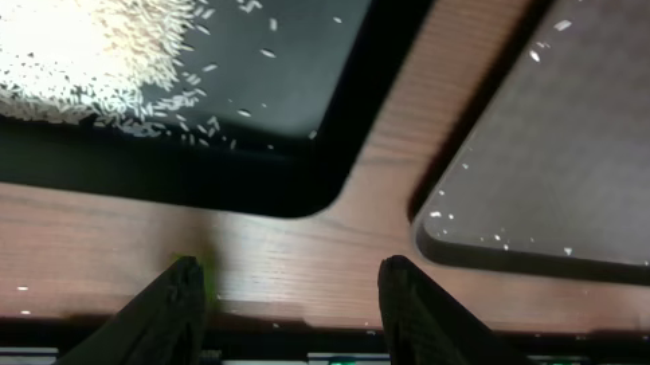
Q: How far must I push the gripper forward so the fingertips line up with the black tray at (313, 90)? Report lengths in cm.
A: 15.1 cm
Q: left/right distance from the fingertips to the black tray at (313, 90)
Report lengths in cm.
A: right: 1.4 cm
